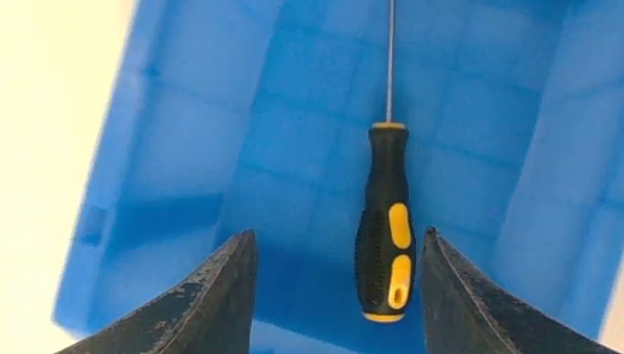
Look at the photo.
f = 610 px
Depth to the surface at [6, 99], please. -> Around 30.4cm
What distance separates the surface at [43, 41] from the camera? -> Around 30.1cm
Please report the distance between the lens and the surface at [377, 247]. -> Around 25.0cm
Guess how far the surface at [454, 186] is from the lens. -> Around 27.2cm
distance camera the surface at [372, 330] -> Around 27.8cm
